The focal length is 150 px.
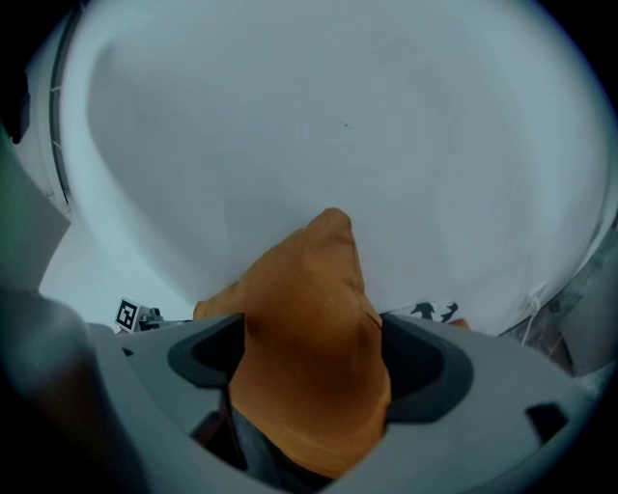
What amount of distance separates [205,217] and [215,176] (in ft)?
0.170

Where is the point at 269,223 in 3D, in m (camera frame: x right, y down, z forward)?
(-0.039, -0.021, 0.137)

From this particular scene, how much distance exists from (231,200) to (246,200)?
18mm

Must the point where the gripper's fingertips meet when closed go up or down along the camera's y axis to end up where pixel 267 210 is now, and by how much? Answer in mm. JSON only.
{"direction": "up", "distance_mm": 85}

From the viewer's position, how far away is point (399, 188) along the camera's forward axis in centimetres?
9.9

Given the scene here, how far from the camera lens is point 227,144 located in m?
0.101

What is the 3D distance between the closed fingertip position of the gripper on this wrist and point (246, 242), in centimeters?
9.4

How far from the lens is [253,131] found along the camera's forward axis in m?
0.093

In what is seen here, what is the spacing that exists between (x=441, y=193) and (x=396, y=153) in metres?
0.052

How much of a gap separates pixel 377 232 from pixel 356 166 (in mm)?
59

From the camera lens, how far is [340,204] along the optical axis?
0.116 metres

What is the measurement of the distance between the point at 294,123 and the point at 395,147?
7.4 cm

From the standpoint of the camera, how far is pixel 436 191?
92 millimetres

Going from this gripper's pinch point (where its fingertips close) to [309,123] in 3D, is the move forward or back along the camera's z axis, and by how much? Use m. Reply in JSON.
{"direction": "back", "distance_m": 0.021}

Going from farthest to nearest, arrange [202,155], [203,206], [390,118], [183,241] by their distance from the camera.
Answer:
1. [183,241]
2. [203,206]
3. [202,155]
4. [390,118]

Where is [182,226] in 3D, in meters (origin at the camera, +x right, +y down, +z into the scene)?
(-0.164, -0.024, 0.153)

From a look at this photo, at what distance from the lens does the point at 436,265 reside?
13.0 centimetres

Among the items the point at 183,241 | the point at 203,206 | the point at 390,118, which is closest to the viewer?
the point at 390,118

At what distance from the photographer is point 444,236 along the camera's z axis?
0.365ft

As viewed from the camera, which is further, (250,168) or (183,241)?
(183,241)

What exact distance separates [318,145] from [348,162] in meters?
0.025

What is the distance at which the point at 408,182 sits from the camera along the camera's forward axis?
0.095 metres

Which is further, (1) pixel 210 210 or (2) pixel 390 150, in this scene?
(1) pixel 210 210

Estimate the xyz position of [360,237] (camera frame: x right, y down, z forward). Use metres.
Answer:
(0.046, -0.006, 0.129)

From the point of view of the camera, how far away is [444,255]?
0.122 m

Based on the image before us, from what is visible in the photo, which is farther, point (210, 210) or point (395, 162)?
point (210, 210)

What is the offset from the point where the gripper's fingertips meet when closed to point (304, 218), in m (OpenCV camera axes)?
(0.002, -0.077, 0.023)
